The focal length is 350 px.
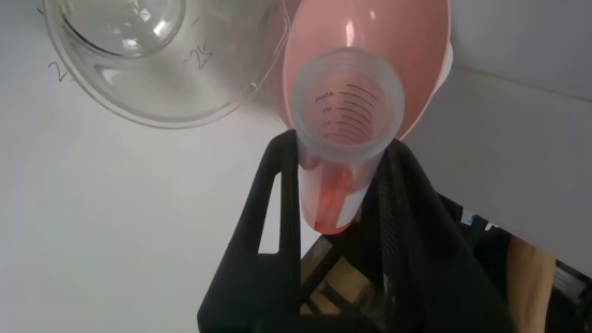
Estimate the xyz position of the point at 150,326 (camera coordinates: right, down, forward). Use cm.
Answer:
(-12.9, 14.1, 31.2)

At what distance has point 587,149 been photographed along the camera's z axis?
0.359 metres

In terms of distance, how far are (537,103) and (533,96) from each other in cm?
1.0

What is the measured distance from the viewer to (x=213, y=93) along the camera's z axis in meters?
0.249

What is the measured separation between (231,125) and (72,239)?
133 mm

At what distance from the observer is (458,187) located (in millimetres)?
669

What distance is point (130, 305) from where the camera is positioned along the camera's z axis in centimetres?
29.0

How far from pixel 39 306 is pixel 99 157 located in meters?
0.118

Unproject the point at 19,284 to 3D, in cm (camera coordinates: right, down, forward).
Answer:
(-18.1, 7.7, 23.3)

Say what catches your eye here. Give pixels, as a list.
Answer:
- beaker (161,39)

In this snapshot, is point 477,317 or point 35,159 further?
point 35,159

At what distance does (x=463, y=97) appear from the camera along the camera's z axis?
454 millimetres

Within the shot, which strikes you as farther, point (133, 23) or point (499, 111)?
point (499, 111)

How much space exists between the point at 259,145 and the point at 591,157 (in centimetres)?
35.9

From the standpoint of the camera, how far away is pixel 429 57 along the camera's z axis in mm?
269

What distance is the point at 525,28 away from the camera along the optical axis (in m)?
0.300

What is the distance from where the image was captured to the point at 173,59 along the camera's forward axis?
0.223 m

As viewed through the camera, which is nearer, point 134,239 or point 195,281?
point 134,239
